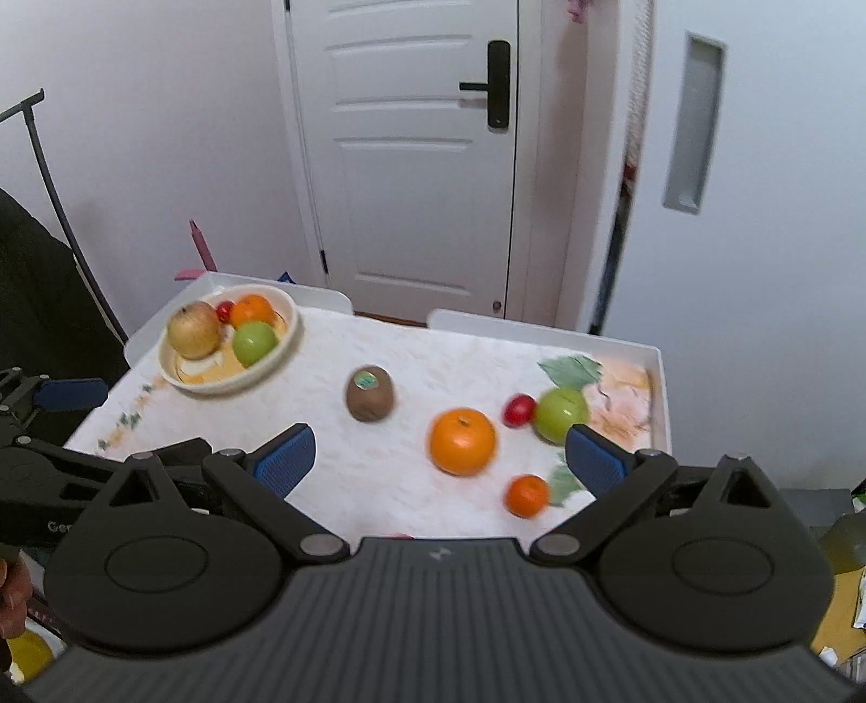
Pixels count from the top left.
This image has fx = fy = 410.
Q1. If the kiwi started tipping sideways toward the small red fruit at [518, 411], which side of the kiwi, left or right as the camera sees it, would need a brace?
A1. Right

Q2. Where would you grab the white plate at [281, 301], its left or right side, to pull it in toward the middle of the image?
A2. Right

Q3. Turned upside down by a half turn, would the image show the white plate at [281, 301] in its right half?
A3. Yes

Q4. Printed on a clear overhead transparency and flipped over, which side of the small red fruit at [518, 411] would the kiwi show up on, right or left?
A4. Right

